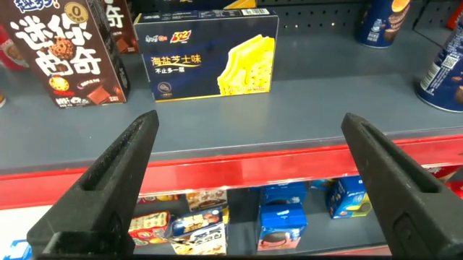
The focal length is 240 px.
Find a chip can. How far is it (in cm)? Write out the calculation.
Location: (383, 19)
Opposite edges: (364, 13), (400, 28)
Size in the image = √((400 - 364)² + (28 - 13)²) = 39 px
Real size ≈ 6.4 cm
Distance = focal length × real size / size in the image = 240 × 6.4 / 39 = 39.4 cm
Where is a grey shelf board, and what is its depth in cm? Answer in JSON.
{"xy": [338, 76], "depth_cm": 35.0}
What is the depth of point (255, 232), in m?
0.523
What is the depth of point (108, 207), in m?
0.074
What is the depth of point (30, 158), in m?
0.230
